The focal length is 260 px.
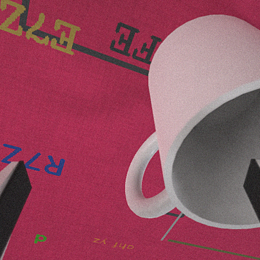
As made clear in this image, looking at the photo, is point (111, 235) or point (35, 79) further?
point (111, 235)

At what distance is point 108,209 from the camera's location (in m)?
0.237

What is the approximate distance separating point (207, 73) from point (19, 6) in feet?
0.355

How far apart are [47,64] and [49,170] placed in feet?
0.286

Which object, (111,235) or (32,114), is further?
(111,235)

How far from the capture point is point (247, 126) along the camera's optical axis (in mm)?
164

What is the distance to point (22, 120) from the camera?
18.2cm

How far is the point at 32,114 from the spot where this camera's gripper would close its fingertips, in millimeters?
108

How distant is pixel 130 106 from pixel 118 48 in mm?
39

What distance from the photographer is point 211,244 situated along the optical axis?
0.271 metres

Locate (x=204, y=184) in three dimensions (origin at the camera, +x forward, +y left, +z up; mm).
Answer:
(135, -38, -28)

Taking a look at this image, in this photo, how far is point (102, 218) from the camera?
0.800 ft

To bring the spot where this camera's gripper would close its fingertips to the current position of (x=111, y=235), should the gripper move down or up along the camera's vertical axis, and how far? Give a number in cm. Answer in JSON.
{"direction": "down", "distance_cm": 8.6}

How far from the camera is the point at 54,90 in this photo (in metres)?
0.170

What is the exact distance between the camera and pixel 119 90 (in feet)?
0.559

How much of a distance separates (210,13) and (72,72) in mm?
87

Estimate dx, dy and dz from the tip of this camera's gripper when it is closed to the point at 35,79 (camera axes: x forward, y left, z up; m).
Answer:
(0.065, 0.061, 0.048)

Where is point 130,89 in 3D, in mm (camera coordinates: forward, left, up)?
(170, -1, 26)

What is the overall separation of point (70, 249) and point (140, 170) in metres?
0.161

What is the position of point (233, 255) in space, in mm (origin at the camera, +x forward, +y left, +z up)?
(285, -113, -137)

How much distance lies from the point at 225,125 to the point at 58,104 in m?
0.113

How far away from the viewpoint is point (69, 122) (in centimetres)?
18.4

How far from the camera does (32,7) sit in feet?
0.467
